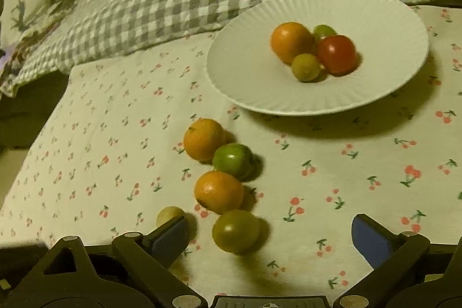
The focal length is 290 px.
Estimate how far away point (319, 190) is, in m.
0.196
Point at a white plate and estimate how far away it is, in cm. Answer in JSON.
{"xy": [232, 76], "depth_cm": 25.2}
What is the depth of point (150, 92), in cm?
32.7
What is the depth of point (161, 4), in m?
0.378
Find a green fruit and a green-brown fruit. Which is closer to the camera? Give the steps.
Green fruit: at (234, 160), depth ~ 20.8 cm
Green-brown fruit: at (236, 232), depth ~ 17.5 cm
Depths: 17.5 < 20.8
Closer: green-brown fruit
